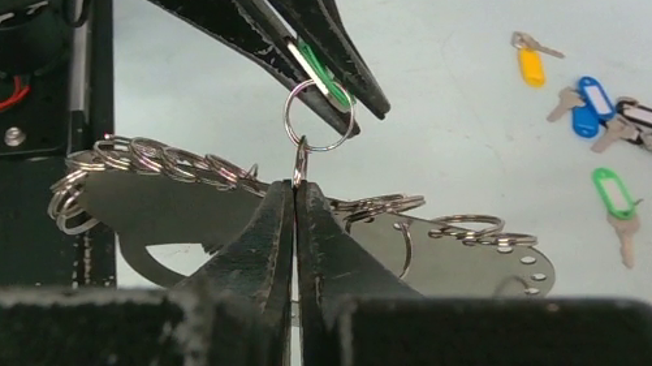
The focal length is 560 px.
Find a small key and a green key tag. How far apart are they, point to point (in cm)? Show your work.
Small key: at (571, 100), depth ≈ 51.4 cm
Green key tag: at (605, 179), depth ≈ 46.7 cm
Difference across the image ≈ 6.8 cm
Depth difference = 51.4 - 46.7 = 4.7 cm
Total distance = √(difference across the image² + depth difference²) = √(6.8² + 4.7²) = 8.3 cm
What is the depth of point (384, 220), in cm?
15.2
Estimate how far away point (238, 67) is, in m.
0.50
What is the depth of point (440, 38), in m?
0.55
